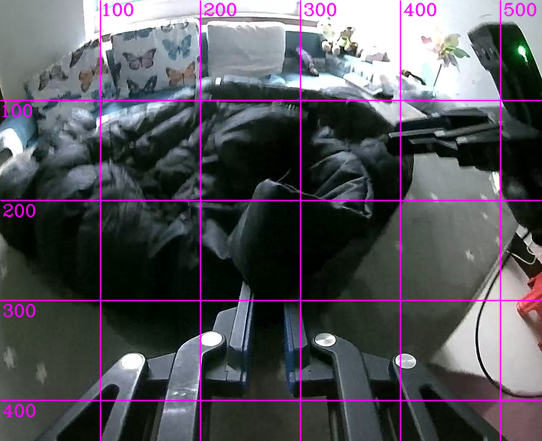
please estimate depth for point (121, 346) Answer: 8.7 in, roughly.
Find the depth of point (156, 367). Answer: Roughly 2.5 in from the viewpoint.
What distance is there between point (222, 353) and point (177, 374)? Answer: approx 0.7 in
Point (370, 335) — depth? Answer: 10.0 in or so.
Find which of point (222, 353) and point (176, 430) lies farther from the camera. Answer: Point (222, 353), I'd say.
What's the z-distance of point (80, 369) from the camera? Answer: Depth: 7.6 in.
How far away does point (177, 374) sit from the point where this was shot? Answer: I'd estimate 2.4 in.
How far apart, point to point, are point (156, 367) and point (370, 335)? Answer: That's roughly 9.8 in.
